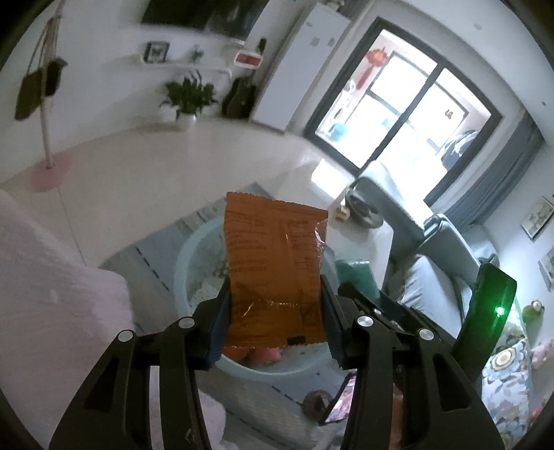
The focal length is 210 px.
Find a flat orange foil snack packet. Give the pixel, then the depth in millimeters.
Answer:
[274, 273], 106 millimeters

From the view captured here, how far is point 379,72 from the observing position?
2.62 meters

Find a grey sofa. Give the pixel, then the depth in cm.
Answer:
[440, 263], 126.4 cm

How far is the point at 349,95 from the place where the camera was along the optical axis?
3013 millimetres

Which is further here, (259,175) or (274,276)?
(259,175)

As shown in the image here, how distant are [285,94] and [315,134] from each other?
0.84 m

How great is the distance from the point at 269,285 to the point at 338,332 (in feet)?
0.14

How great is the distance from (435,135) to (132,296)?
134.38 inches

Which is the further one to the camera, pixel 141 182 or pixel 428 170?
pixel 428 170

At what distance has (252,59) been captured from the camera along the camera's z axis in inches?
63.35

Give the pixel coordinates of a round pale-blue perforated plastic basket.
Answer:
(194,263)

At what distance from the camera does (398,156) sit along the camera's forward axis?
8.310 ft

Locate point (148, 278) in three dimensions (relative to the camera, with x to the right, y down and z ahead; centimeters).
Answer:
(-30.9, 11.8, 43.6)

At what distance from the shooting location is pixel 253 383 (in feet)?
1.27

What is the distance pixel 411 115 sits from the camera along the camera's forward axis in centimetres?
203.1

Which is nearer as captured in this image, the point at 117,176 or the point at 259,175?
the point at 117,176

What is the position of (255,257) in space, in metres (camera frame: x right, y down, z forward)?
(-0.011, 0.014, 0.107)

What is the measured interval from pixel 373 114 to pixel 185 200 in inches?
129.46

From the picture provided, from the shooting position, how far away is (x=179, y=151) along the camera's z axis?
1404 millimetres

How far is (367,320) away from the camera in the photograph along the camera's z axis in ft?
0.25

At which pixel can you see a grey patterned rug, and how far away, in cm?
[145, 249], 47.5 cm
